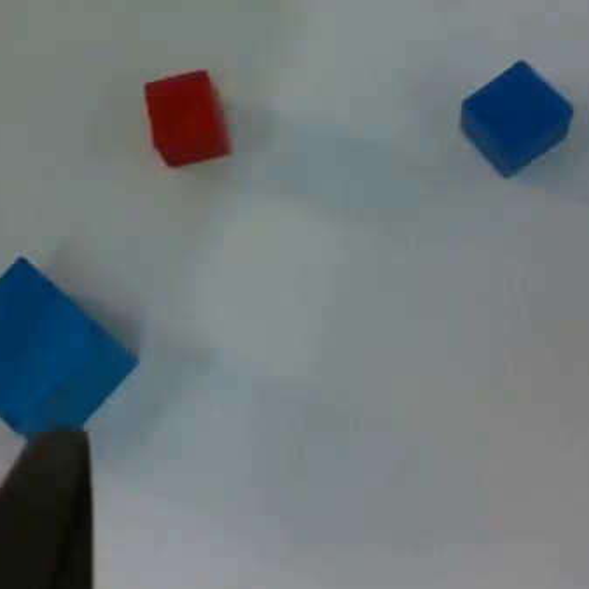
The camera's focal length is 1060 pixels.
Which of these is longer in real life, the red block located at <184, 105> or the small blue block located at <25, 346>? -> small blue block
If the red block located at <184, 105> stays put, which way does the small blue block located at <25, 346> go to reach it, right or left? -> right
